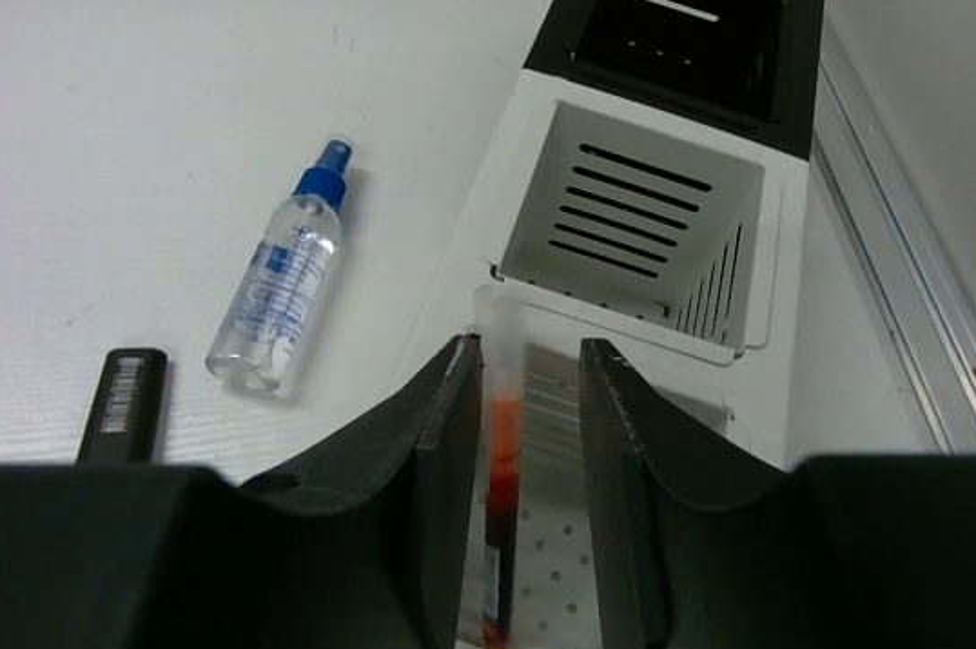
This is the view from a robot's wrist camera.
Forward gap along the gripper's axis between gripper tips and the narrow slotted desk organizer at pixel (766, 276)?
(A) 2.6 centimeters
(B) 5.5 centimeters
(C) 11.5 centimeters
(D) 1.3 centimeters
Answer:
B
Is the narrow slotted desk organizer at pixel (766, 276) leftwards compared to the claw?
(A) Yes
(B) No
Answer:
B
